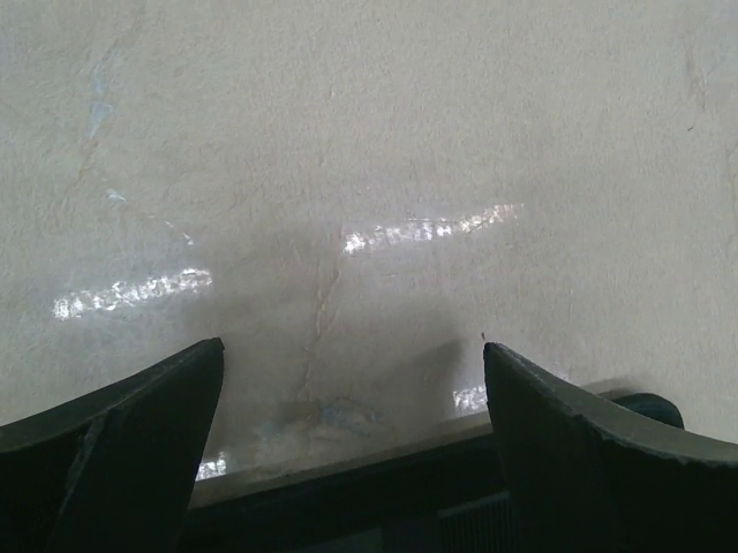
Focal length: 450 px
[INFO] depth at the point at [57, 31]: 5 inches
[INFO] more distant: the point at [300, 259] or the point at [678, 249]: the point at [678, 249]
[INFO] straight-line distance the point at [195, 380] to the point at [634, 277]: 6 inches
[INFO] estimated depth of the point at [413, 275]: 6 inches
[INFO] the point at [634, 277] distance from viewpoint: 7 inches
[INFO] shallower of the point at [195, 380] and the point at [520, 275]: the point at [195, 380]
